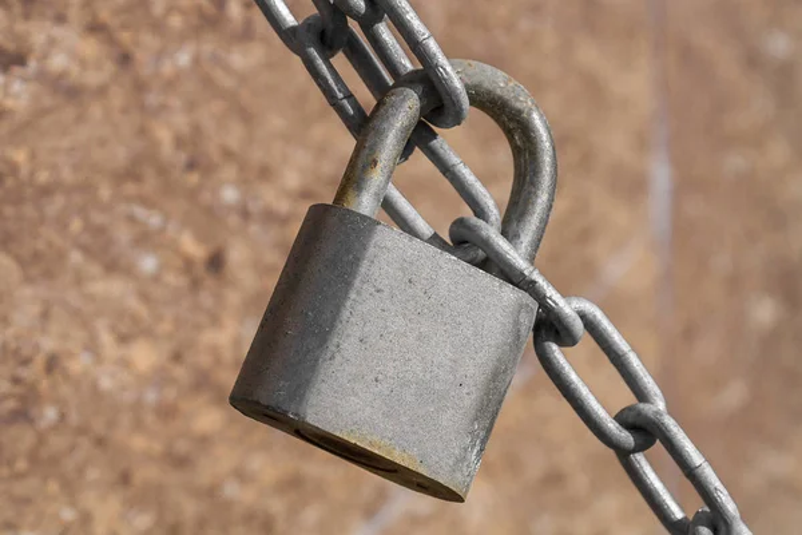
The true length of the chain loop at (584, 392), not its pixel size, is 1.3 inches.
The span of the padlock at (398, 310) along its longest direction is 3.1 inches.
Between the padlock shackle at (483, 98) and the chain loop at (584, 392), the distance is 2.4 inches.
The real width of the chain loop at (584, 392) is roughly 0.6 inches.
